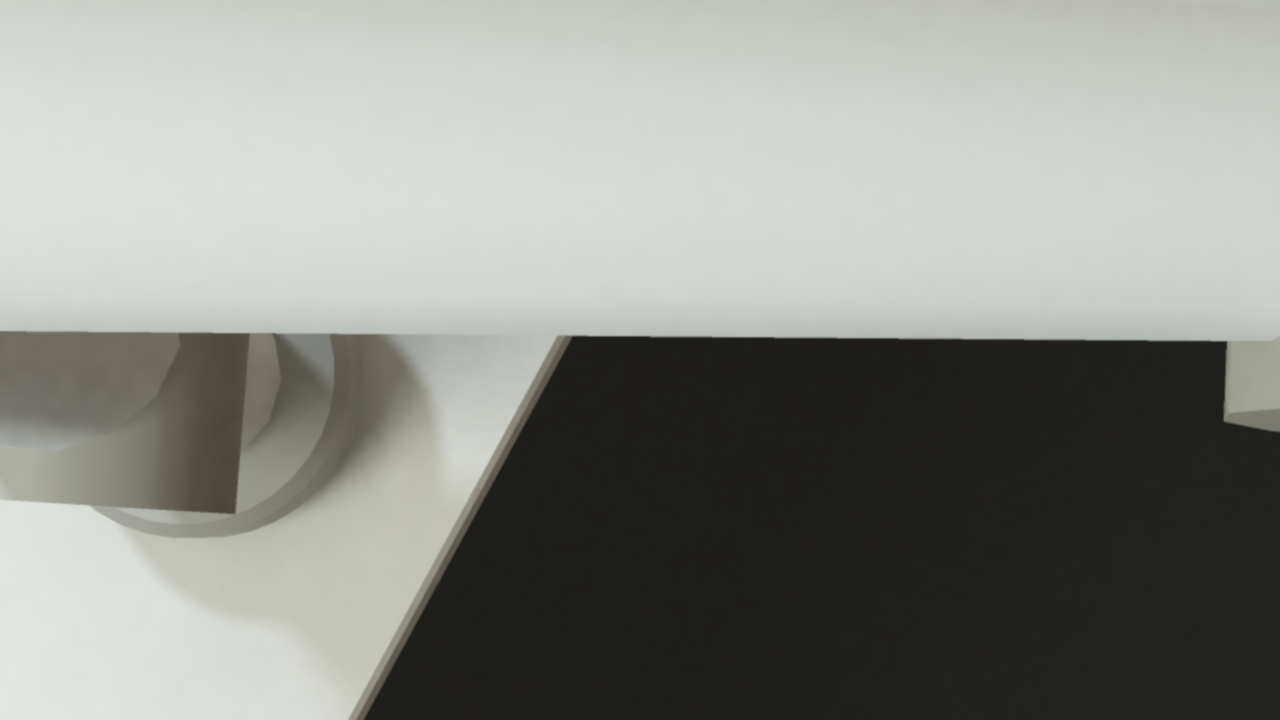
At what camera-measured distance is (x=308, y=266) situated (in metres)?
0.208

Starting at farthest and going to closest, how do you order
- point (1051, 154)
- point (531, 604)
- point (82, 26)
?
1. point (531, 604)
2. point (1051, 154)
3. point (82, 26)

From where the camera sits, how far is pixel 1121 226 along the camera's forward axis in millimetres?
223

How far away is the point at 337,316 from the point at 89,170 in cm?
3.3

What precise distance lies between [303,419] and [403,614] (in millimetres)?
71

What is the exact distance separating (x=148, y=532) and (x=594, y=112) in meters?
0.412

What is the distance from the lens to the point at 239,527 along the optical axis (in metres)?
0.587

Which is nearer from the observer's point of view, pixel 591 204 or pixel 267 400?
pixel 591 204

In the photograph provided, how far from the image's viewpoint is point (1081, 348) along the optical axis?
1429 mm

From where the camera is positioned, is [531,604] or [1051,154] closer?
[1051,154]

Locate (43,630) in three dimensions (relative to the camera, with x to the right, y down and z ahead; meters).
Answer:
(-0.180, 0.082, 0.616)

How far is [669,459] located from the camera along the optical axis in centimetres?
142.2

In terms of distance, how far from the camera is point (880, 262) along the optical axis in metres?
0.221

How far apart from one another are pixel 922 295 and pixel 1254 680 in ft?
4.158

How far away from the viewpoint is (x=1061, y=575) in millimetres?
1415

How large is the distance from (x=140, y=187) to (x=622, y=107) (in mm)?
48

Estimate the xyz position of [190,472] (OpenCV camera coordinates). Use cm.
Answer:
(-10.4, 2.6, 47.3)

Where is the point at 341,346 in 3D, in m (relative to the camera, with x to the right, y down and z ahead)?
(-0.086, -0.004, 0.590)

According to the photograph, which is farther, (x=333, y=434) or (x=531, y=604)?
(x=531, y=604)

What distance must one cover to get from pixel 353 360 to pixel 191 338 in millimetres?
127

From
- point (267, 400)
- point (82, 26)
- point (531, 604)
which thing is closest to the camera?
point (82, 26)

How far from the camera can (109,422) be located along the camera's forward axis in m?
0.455

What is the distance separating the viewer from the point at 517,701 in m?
1.408
